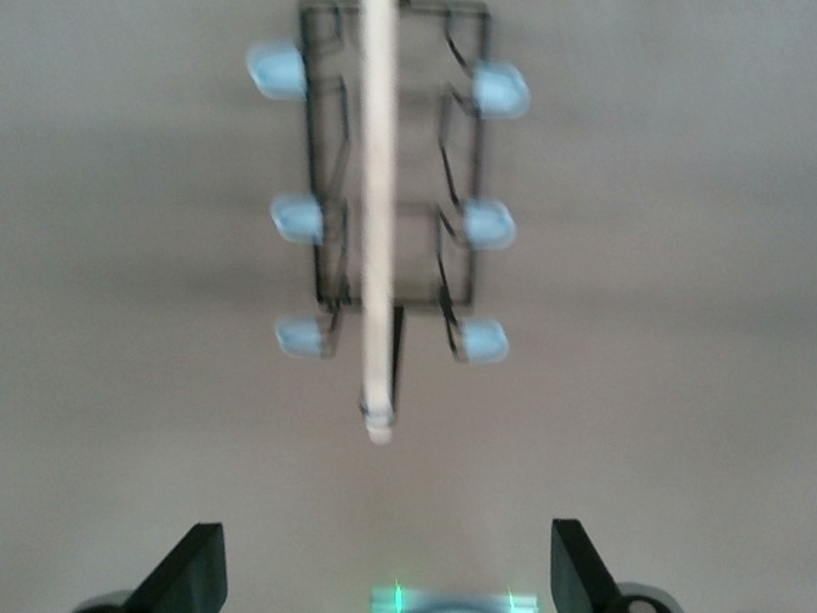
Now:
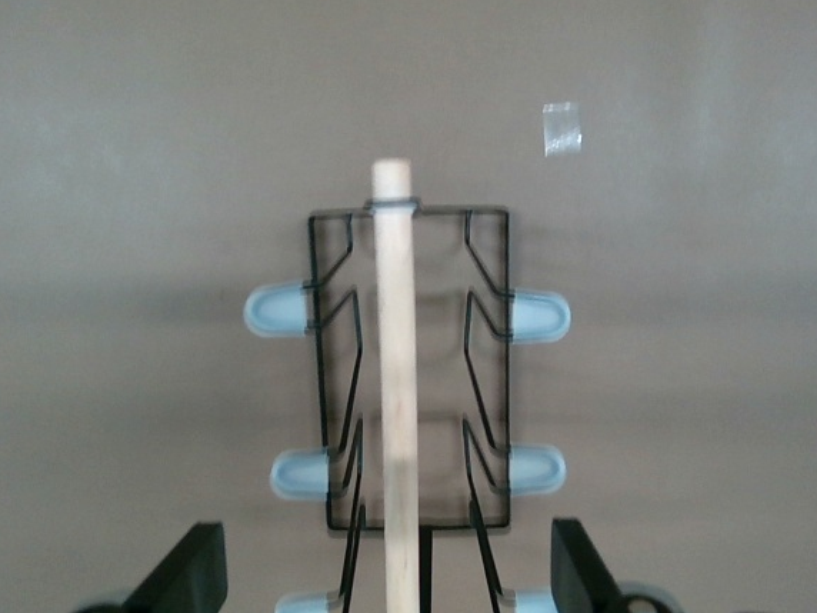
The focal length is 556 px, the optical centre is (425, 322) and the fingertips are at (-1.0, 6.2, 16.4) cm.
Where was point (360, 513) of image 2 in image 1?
[343, 289]
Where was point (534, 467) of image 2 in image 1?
[491, 225]
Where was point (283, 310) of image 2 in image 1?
[280, 70]
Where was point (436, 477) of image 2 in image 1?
[410, 264]
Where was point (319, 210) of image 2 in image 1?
out of view
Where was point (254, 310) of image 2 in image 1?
[254, 64]
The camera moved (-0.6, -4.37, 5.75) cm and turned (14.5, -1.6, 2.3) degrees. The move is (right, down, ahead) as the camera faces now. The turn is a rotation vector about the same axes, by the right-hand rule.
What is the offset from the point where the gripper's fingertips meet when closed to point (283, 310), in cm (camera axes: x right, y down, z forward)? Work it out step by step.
Same point in image 1: (280, 70)
Lens distortion: small
Corrected for the turn = (280, 70) rotated by (-14.5, 1.6, -2.3) degrees = (300, 231)
Disparity in y = 231 − 310 = -79 px
Pixels from centre = 231 − 322 = -91 px
Depth = (focal length × move down − pixels from centre × move ahead) ÷ disparity = (556 × (-4.37) − (-91) × 5.75) ÷ (-79) = (-2429.72 − (-523.25)) ÷ (-79) = -1906.47 ÷ (-79) = 24.1 cm
Right of the camera = (x − centre x) × depth ÷ focal length = (283 − 425) × 24.1 ÷ 556 = -6.2 cm
Down from the camera = (y − centre y) × depth ÷ focal length = (310 − 322) × 24.1 ÷ 556 = -0.5 cm
From the fingertips = (right, down, depth) − fingertips = (-6.2, -0.5, 24.1) − (-1.0, 6.2, 16.4) = (-5.2, -6.7, 7.7) cm
Is that point where the fingertips would close? no
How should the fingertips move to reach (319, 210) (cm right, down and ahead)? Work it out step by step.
Same point in image 1: out of view, so can't triangulate
Depth by eye ≈ 36.5 cm
Right of the camera = (x − centre x) × depth ÷ focal length = (319 − 425) × 36.5 ÷ 556 = -7.0 cm
Down from the camera = (y − centre y) × depth ÷ focal length = (210 − 322) × 36.5 ÷ 556 = -7.4 cm
From the fingertips = (right, down, depth) − fingertips = (-7.0, -7.4, 36.5) − (-1.0, 6.2, 16.4) = (-6.0, -13.6, 20.1) cm
Is that point where the fingertips would close? no
